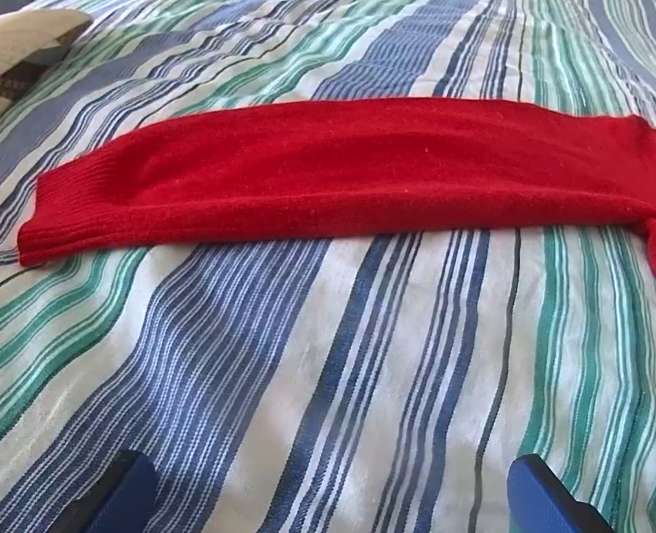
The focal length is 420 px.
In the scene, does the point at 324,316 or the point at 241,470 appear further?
the point at 324,316

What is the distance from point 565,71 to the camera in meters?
0.34

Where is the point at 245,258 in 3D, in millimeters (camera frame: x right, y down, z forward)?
(-32, -4, 161)

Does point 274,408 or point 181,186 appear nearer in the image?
point 274,408

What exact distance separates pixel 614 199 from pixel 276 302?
181 millimetres

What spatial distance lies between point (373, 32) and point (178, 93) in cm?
18.5

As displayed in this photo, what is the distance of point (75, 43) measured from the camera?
0.34 m

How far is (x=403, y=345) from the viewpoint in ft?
0.45

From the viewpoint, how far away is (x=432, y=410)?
122mm

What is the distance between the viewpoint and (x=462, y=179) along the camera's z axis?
193 mm

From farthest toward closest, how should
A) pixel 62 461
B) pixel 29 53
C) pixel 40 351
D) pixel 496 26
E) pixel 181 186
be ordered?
pixel 496 26 > pixel 29 53 > pixel 181 186 > pixel 40 351 > pixel 62 461

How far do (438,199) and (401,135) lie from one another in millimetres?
50

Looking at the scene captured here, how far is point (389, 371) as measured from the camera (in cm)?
13.1

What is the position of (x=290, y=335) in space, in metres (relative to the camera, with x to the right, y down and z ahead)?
(-0.012, 0.023, 0.139)

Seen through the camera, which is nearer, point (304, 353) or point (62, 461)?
point (62, 461)

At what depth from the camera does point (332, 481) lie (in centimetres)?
10.6

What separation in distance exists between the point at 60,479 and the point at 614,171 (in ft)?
1.04

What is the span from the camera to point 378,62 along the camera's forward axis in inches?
11.14

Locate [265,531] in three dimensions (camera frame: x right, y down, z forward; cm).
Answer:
(-1.7, 6.9, 9.5)

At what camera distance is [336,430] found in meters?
0.12

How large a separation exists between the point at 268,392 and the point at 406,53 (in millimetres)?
283

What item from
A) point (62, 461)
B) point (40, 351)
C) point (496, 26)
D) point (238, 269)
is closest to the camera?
point (62, 461)

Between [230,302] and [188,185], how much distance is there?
0.07 m
